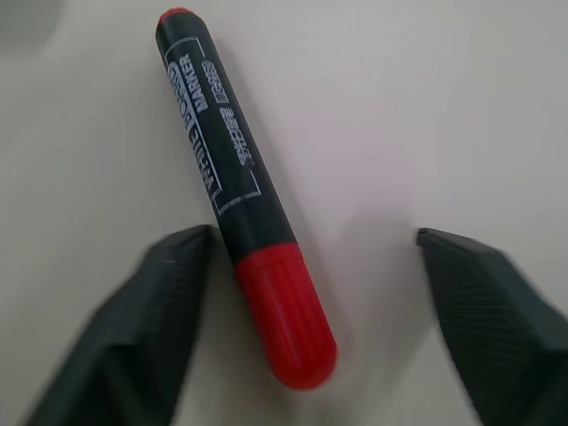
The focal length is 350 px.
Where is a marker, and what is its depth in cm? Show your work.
Location: (271, 271)
Endpoints: (213, 209), (272, 187)
Apparent size = √((272 - 213)² + (209 - 187)²) = 63 px
Real size ≈ 1.6 cm
Distance = focal length · real size / apparent size = 350 · 1.6 / 63 = 8.9 cm
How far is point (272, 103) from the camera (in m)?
0.119
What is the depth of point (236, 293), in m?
0.099
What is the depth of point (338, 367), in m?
0.091
